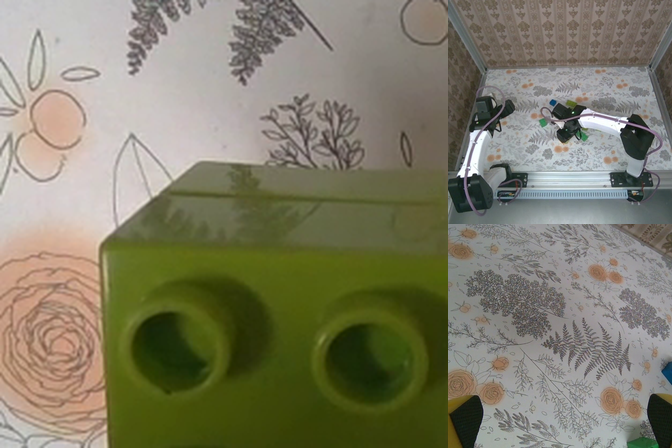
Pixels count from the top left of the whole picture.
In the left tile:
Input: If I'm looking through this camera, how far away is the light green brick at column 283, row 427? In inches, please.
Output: 3.0 in or so.
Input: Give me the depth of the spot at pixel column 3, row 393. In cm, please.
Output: Maybe 17.0 cm.
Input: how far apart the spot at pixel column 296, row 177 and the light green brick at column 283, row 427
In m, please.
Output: 0.036 m or so.
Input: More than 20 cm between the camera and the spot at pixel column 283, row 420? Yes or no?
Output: no
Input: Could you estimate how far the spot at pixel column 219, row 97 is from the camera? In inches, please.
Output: It's about 5.7 in away.
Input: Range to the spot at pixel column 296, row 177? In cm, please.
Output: The depth is 10.2 cm.
